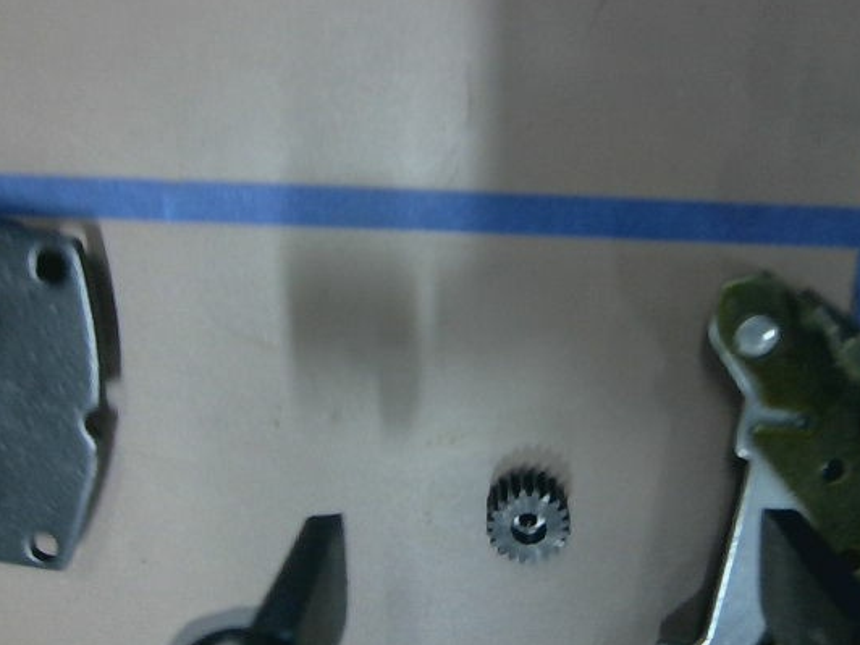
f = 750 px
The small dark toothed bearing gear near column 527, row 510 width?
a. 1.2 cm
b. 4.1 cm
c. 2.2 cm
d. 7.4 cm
c. 2.2 cm
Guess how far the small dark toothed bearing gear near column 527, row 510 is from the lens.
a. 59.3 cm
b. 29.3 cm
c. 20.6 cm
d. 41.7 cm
c. 20.6 cm
